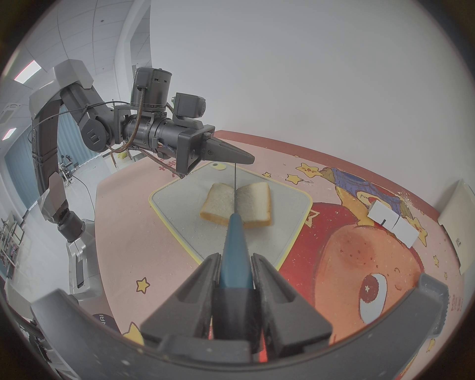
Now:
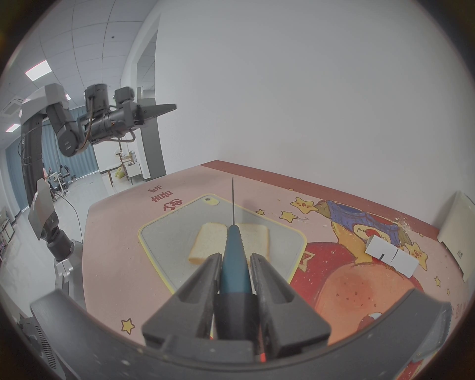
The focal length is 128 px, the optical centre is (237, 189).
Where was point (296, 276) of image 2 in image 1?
[302, 231]
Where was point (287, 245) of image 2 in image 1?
[293, 203]
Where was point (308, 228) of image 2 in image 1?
[313, 190]
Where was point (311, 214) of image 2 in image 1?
[316, 178]
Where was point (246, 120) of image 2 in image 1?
[250, 88]
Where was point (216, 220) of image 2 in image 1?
[225, 181]
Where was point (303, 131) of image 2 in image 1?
[309, 99]
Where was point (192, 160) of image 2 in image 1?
hidden
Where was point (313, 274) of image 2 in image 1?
[318, 230]
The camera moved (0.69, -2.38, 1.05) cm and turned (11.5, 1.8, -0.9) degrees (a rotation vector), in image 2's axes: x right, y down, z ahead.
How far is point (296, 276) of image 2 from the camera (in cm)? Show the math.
Match in image 1: (302, 231)
Lens distortion: too large to triangulate
Depth ≈ 14.0 cm
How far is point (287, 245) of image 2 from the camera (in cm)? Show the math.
Match in image 1: (293, 203)
Lens distortion: too large to triangulate
Depth ≈ 18.5 cm
